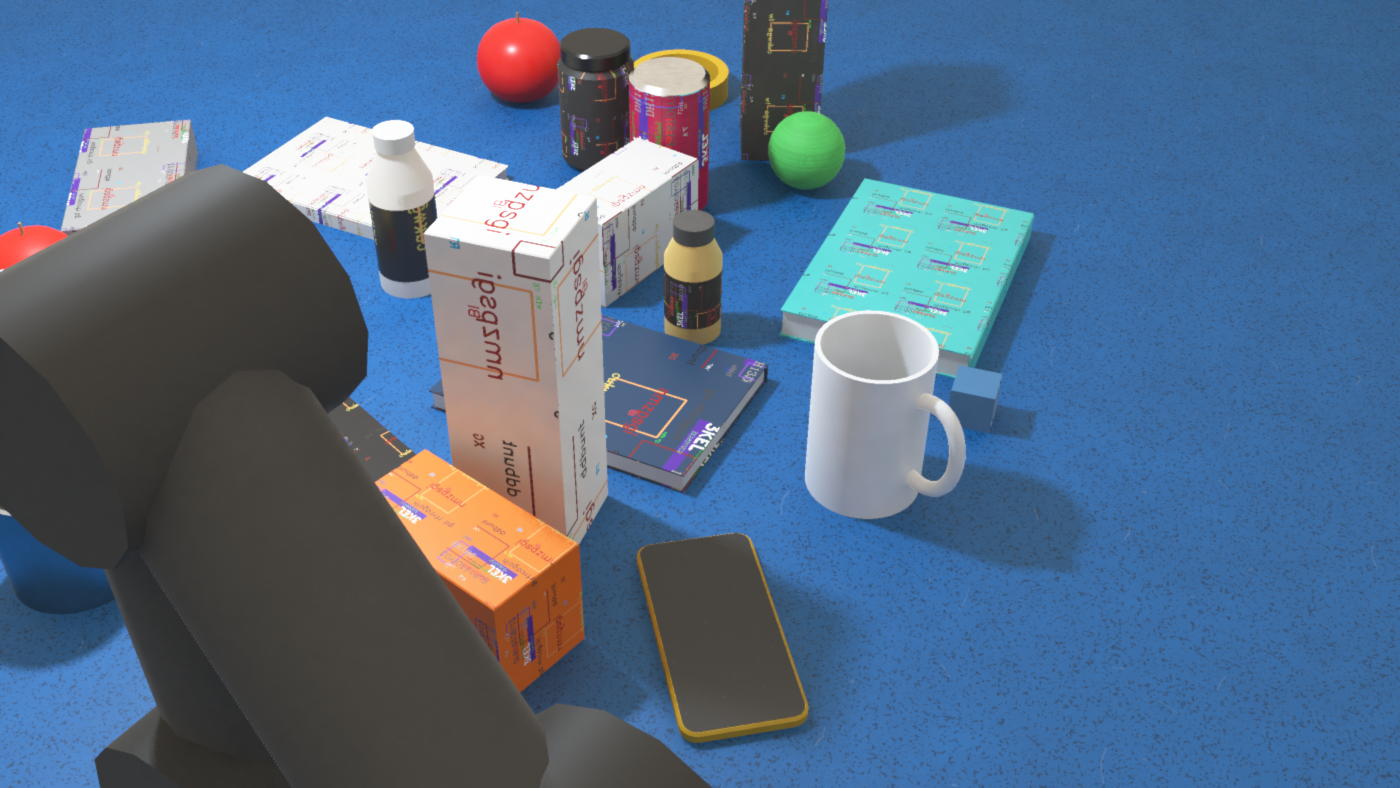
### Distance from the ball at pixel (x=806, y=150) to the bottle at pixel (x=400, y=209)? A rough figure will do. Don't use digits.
three hundred fifty-one millimetres

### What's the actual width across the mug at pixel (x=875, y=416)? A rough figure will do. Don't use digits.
ninety-three millimetres

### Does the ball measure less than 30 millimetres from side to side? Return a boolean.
false

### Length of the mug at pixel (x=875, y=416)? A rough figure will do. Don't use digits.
one hundred thirty millimetres

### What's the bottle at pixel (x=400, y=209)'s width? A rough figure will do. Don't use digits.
forty-eight millimetres

